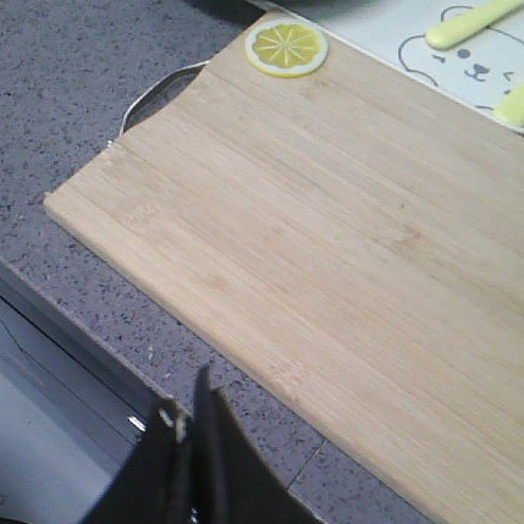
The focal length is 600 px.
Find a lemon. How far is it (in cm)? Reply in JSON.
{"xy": [285, 48], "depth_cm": 42.8}
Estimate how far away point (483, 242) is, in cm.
35.1
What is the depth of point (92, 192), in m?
0.377
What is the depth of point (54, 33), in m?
0.470
